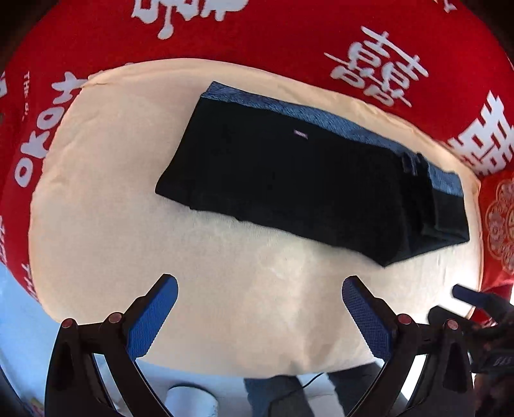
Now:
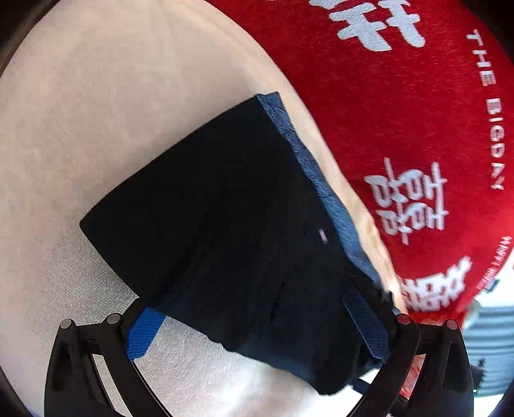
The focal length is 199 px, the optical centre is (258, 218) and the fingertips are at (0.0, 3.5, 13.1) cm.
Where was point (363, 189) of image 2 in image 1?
[337, 85]
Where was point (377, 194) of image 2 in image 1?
[350, 80]
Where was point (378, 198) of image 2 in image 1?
[353, 83]
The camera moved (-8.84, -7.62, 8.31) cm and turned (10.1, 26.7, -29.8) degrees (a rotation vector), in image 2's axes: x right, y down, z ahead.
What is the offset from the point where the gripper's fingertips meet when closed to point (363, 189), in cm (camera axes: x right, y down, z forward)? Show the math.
Same point in image 1: (337, 85)
Lens distortion: too large to triangulate
Depth by eye: about 29.7 cm
Right of the camera: about 17.5 cm
Down from the camera: about -4.9 cm
From the fingertips = (right, down, depth) - fingertips = (17.5, -4.9, 29.7) - (0.0, 3.5, 13.1) = (17.5, -8.4, 16.6) cm
Would closing now pinch that exact spot? no
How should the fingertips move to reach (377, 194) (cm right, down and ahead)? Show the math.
Same point in image 1: (350, 80)
Lens distortion: too large to triangulate
Depth by eye: about 28.8 cm
Right of the camera: about 19.9 cm
Down from the camera: about -4.1 cm
From the fingertips = (right, down, depth) - fingertips = (19.9, -4.1, 28.8) - (0.0, 3.5, 13.1) = (19.9, -7.6, 15.7) cm
Would closing now pinch that exact spot? no
